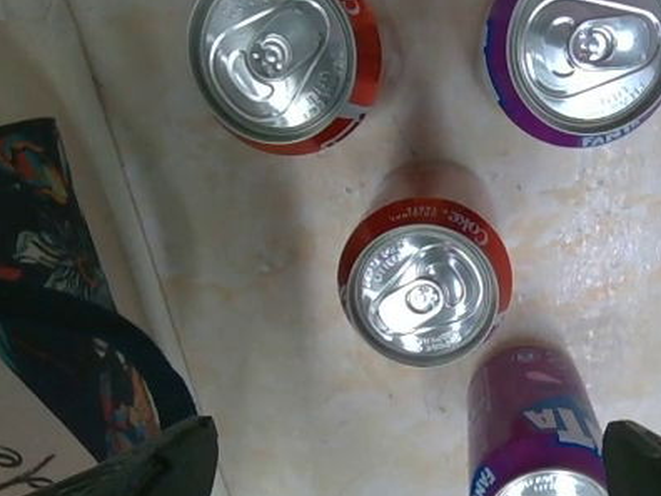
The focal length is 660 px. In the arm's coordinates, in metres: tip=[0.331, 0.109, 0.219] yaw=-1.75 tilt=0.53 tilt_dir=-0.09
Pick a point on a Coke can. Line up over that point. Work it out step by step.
Coke can: at (286, 59)
Going straight down, the gripper lands at: (424, 306)
Error right in the image ≈ -0.044 m
Error up in the image ≈ 0.080 m
Image right, in the arm's axes = (cos(yaw), sin(yaw)) = (cos(-1.75), sin(-1.75)) = (-0.178, -0.984)
Image up, in the arm's axes = (-sin(yaw), cos(yaw)) = (0.984, -0.178)
Move = error right · image right + error up · image up = -0.044 · (-0.178, -0.984) + 0.080 · (0.984, -0.178) = (0.087, 0.029) m
Target = tip + move = (0.331, 0.109) + (0.087, 0.029) = (0.418, 0.138) m
Distance to move = √(0.087² + 0.029²) = 0.092 m
Lined up already (within 0.02 m)? 0.092 ≥ 0.02, so no
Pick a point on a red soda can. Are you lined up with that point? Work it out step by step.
Red soda can: at (423, 273)
Going straight down, the gripper lands at: (424, 306)
Error right in the image ≈ 0.000 m
Error up in the image ≈ 0.012 m
Image right, in the arm's axes = (cos(yaw), sin(yaw)) = (cos(-1.75), sin(-1.75)) = (-0.178, -0.984)
Image up, in the arm's axes = (-sin(yaw), cos(yaw)) = (0.984, -0.178)
Move = error right · image right + error up · image up = 0.000 · (-0.178, -0.984) + 0.012 · (0.984, -0.178) = (0.012, -0.002) m
Target = tip + move = (0.331, 0.109) + (0.012, -0.002) = (0.343, 0.107) m
Distance to move = √(0.012² + (-0.002)²) = 0.012 m
Lined up (within 0.02 m)? 0.012 < 0.02, so yes
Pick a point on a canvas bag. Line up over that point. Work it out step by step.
Canvas bag: at (9, 184)
Going straight down, the gripper lands at: (424, 306)
Error right in the image ≈ -0.155 m
Error up in the image ≈ 0.038 m
Image right, in the arm's axes = (cos(yaw), sin(yaw)) = (cos(-1.75), sin(-1.75)) = (-0.178, -0.984)
Image up, in the arm's axes = (-sin(yaw), cos(yaw)) = (0.984, -0.178)
Move = error right · image right + error up · image up = -0.155 · (-0.178, -0.984) + 0.038 · (0.984, -0.178) = (0.065, 0.146) m
Target = tip + move = (0.331, 0.109) + (0.065, 0.146) = (0.396, 0.255) m
Distance to move = √(0.065² + 0.146²) = 0.160 m
Lined up already (within 0.02 m)? 0.160 ≥ 0.02, so no
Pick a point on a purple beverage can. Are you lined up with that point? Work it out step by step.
Purple beverage can: at (538, 485)
Going straight down, the gripper lands at: (424, 306)
Error right in the image ≈ 0.046 m
Error up in the image ≈ -0.075 m
Image right, in the arm's axes = (cos(yaw), sin(yaw)) = (cos(-1.75), sin(-1.75)) = (-0.178, -0.984)
Image up, in the arm's axes = (-sin(yaw), cos(yaw)) = (0.984, -0.178)
Move = error right · image right + error up · image up = 0.046 · (-0.178, -0.984) + (-0.075) · (0.984, -0.178) = (-0.082, -0.032) m
Target = tip + move = (0.331, 0.109) + (-0.082, -0.032) = (0.249, 0.077) m
Distance to move = √((-0.082)² + (-0.032)²) = 0.088 m
Lined up (within 0.02 m)? 0.088 ≥ 0.02, so no
